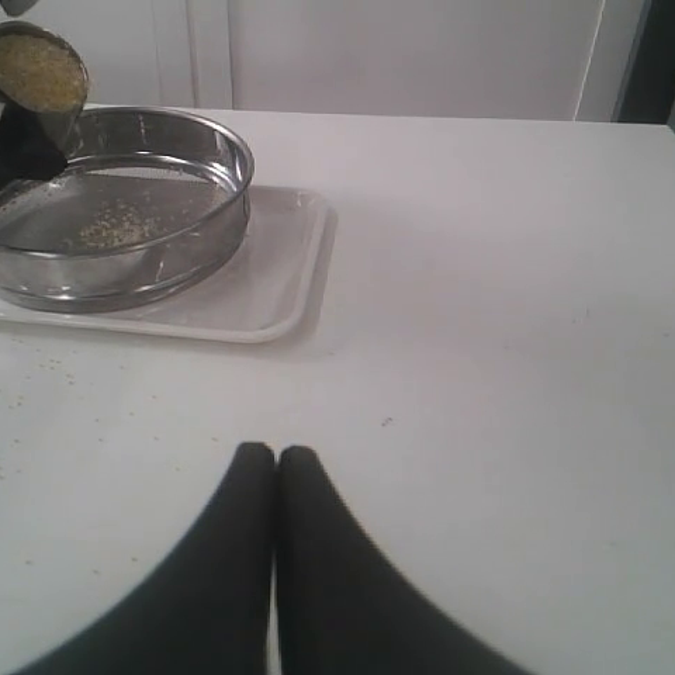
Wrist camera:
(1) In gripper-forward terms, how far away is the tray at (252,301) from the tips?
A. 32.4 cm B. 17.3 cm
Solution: A
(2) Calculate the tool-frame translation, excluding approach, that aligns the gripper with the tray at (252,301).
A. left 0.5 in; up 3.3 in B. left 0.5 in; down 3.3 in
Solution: B
